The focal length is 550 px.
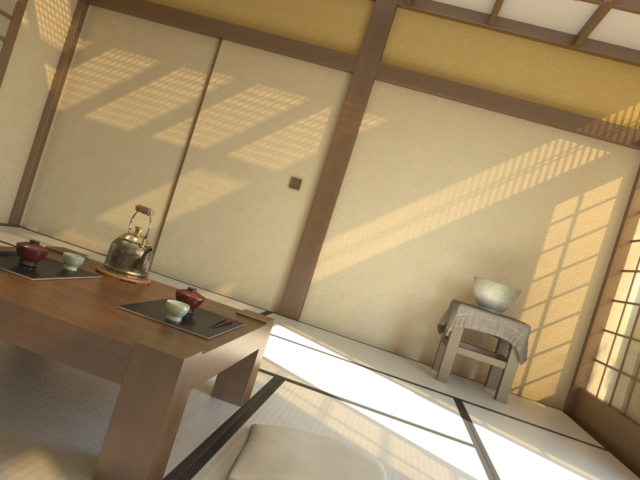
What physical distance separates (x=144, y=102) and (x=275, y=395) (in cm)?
368

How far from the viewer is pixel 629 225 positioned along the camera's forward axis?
448 centimetres

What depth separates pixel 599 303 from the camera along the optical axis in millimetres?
4495

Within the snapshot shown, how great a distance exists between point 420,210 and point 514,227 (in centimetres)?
79

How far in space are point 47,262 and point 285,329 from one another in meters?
2.41

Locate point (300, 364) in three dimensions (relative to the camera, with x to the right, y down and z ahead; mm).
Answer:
(-110, 722, 3209)

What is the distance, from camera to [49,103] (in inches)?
205

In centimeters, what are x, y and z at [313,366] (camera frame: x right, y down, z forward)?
(-4, 74, 326)

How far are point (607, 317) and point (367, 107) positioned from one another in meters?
2.65

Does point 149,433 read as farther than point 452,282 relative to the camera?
No

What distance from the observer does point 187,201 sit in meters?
5.07

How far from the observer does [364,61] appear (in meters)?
4.83

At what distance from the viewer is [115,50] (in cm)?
527

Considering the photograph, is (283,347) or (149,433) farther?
(283,347)

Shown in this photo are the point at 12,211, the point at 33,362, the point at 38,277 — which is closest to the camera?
the point at 38,277

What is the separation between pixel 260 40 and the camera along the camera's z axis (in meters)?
4.97

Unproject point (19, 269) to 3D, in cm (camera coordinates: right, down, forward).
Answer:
(-94, 9, 173)

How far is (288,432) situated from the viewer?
1825mm

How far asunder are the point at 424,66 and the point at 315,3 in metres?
1.14

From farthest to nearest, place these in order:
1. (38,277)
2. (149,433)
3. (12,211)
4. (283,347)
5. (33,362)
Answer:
(12,211) > (283,347) > (33,362) > (38,277) > (149,433)

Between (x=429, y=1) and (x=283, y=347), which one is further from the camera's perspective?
(x=429, y=1)

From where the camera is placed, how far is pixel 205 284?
5016 mm

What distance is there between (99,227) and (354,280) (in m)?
2.45
